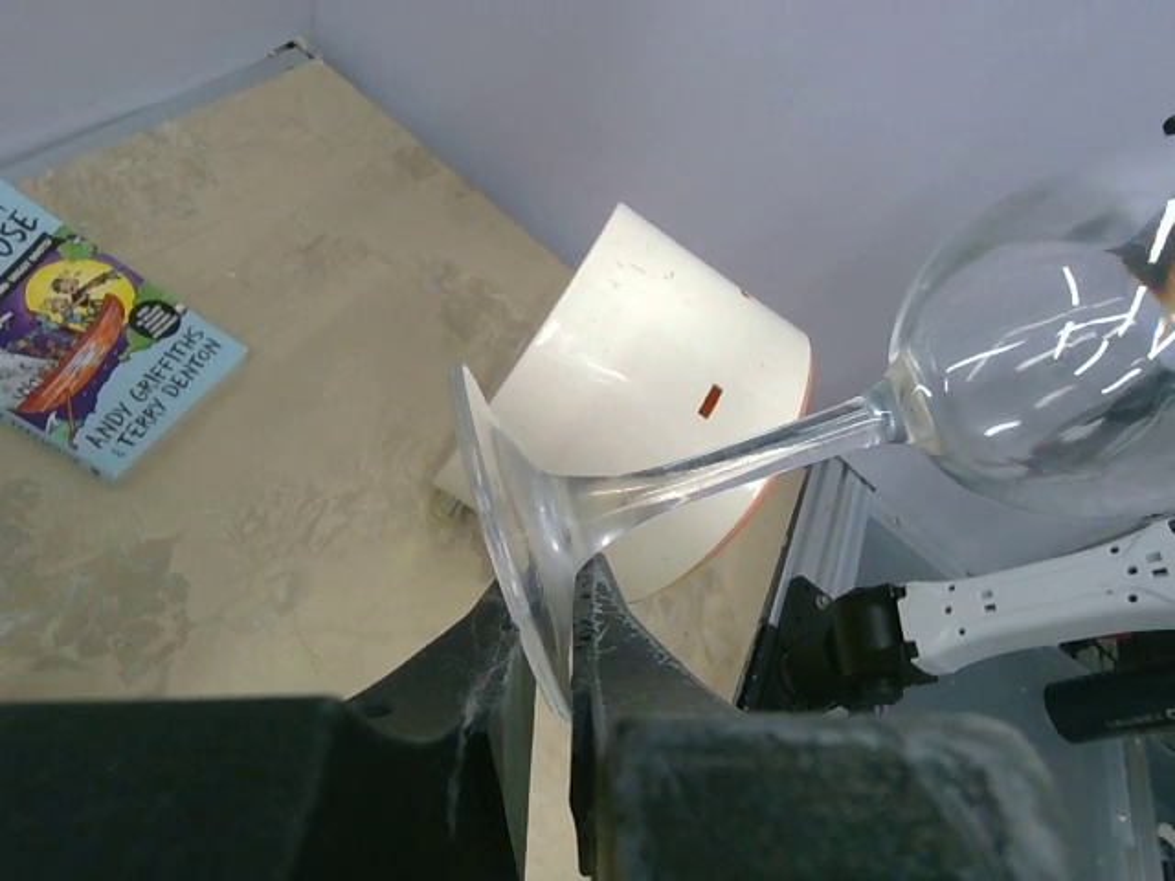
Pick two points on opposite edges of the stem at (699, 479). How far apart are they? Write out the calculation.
Physical size ≈ 6.6 cm
Edge pixels: (579, 517), (899, 417)
Size in pixels = √((899 - 579)² + (517 - 417)²) = 335 px
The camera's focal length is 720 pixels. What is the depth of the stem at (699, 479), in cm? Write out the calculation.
Distance = focal length · physical size / size in pixels = 720 · 6.6 / 335 = 14.2 cm
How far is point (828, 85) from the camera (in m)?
0.609
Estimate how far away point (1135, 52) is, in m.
0.516
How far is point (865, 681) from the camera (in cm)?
56.8
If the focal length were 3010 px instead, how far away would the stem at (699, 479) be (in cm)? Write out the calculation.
Distance = focal length · physical size / size in pixels = 3010 · 6.6 / 335 = 59.3 cm
